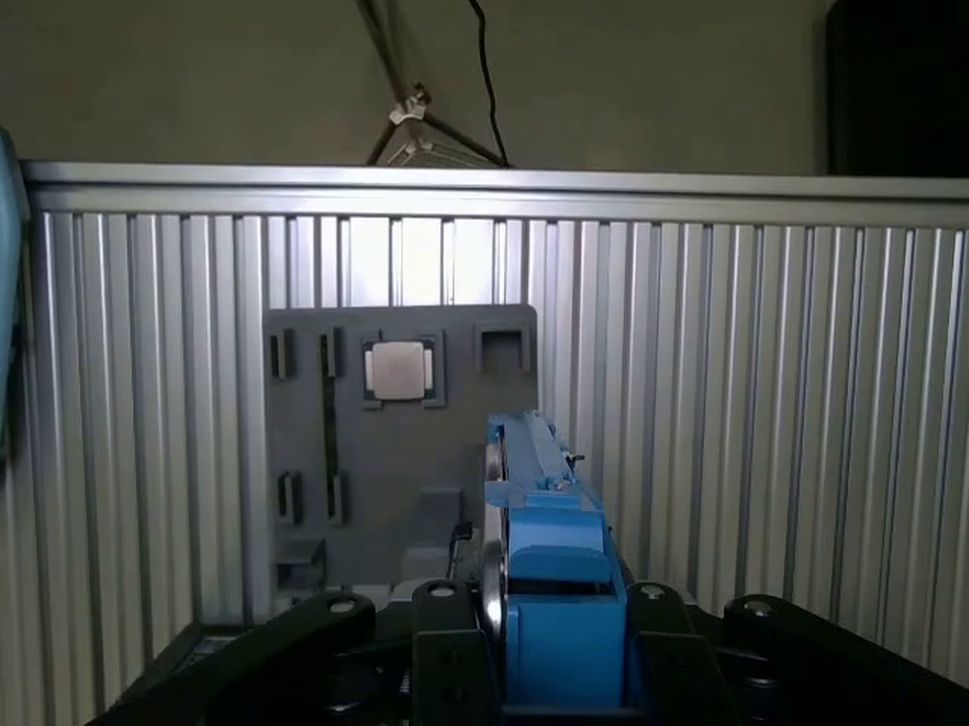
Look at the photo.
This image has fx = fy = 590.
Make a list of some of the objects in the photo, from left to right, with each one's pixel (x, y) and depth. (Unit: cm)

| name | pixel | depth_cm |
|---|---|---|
| gray plastic board | [376, 418] | 45.0 |
| metal tripod | [411, 112] | 96.6 |

